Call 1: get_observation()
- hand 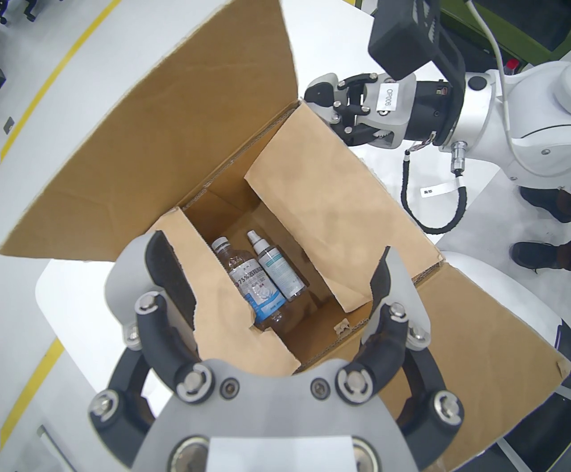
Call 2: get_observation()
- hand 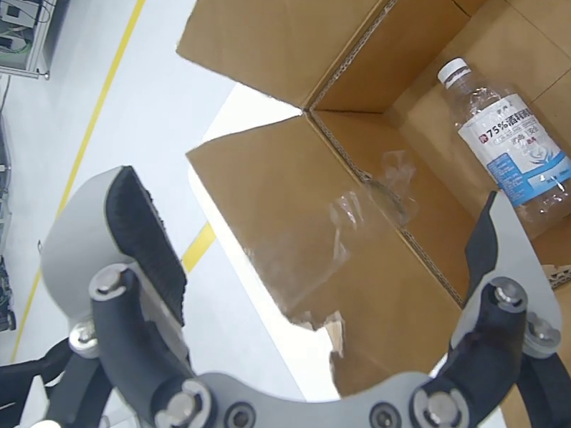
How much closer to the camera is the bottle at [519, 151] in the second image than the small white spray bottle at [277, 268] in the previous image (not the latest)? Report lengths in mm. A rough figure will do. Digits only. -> 51
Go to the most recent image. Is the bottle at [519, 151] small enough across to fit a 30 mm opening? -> no
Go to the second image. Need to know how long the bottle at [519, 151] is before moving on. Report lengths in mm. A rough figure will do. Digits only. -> 188
